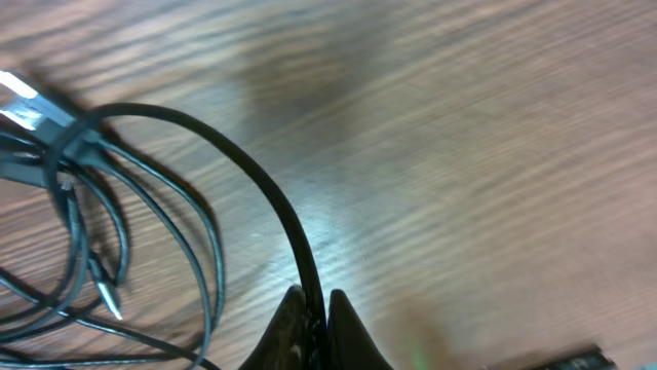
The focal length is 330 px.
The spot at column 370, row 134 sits 18.6 cm from the camera.
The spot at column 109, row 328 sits 21.9 cm from the camera.
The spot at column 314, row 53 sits 16.5 cm from the camera.
